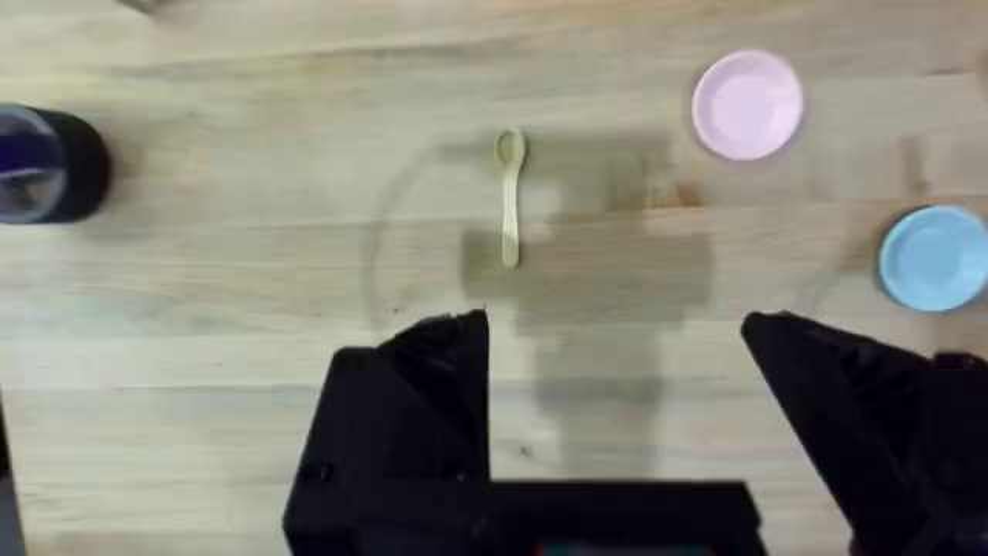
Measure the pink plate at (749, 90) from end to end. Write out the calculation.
Actual size ≈ 7.9 cm
Edge pixels: (693, 105), (803, 105)
Size in pixels = 803 - 693 = 110 px
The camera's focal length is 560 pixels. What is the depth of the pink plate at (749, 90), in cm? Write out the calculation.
Depth = focal length · actual size / size in pixels = 560 · 7.9 / 110 = 40.2 cm
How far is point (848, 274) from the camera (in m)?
0.44
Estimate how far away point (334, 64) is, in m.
0.45
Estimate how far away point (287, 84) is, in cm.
45.6
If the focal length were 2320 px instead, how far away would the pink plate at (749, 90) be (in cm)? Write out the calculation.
Depth = focal length · actual size / size in pixels = 2320 · 7.9 / 110 = 166.6 cm
